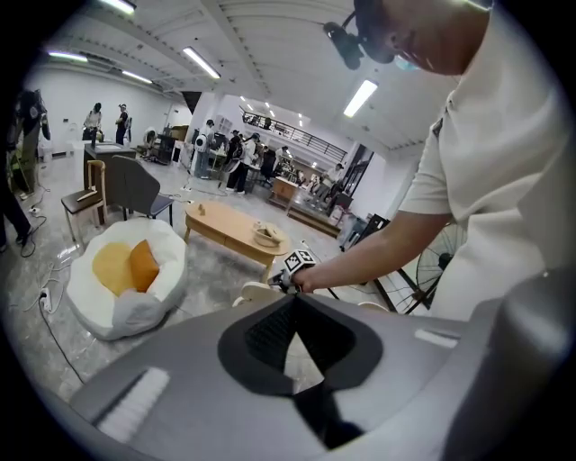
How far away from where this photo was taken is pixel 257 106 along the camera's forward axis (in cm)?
420.6

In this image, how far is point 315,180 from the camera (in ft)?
15.02

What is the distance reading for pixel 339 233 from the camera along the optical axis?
347.0 cm

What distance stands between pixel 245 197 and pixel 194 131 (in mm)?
3224

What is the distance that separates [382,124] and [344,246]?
2.89 m

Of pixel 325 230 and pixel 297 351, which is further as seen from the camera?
pixel 325 230

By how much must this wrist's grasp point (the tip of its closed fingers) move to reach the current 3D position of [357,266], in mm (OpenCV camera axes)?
(162, 44, 204)

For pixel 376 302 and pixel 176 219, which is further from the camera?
pixel 376 302

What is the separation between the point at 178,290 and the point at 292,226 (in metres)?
2.46

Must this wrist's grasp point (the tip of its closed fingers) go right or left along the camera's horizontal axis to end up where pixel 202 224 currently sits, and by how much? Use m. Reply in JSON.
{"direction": "left", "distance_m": 0.687}

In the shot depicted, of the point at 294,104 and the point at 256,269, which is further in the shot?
the point at 294,104

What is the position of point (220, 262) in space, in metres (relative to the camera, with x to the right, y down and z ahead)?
(-0.694, 0.344, 1.253)

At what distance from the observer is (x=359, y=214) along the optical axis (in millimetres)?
3771

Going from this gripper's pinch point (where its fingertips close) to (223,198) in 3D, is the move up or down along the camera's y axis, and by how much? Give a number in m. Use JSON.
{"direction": "up", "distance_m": 0.686}

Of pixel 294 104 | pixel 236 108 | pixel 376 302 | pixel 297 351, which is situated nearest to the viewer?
pixel 297 351

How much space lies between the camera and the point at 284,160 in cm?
452.9

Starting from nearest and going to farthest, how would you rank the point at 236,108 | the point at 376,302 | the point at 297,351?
the point at 297,351, the point at 376,302, the point at 236,108

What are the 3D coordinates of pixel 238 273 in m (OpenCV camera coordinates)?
(-0.508, 0.440, 1.239)

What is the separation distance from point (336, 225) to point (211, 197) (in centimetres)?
316.3

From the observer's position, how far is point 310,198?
4.46 m

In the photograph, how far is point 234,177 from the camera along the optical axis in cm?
323.6

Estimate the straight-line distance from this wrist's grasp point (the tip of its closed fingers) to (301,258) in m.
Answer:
0.33

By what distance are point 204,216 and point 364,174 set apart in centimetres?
517.1

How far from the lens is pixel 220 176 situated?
12.483 feet

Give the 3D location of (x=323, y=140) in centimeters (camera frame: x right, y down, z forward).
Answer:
(122.8, -325.1, 439.1)

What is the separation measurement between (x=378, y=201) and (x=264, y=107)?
17.339 ft

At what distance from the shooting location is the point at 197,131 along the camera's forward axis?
133.48 inches
